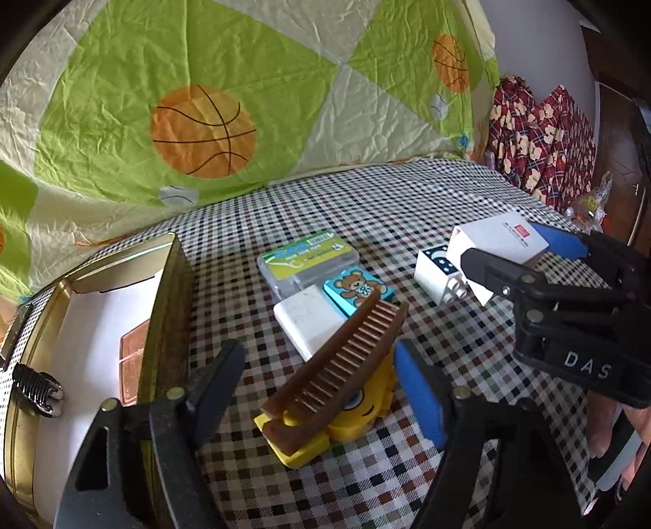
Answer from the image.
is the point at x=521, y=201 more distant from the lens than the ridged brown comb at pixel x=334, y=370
Yes.
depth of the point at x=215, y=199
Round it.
38 cm.
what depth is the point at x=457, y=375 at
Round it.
14 cm.
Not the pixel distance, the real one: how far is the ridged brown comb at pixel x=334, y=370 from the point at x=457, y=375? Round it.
9 cm.
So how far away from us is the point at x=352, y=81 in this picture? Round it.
32 cm.
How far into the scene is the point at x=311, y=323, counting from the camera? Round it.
15 cm.
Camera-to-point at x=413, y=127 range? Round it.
42 cm.
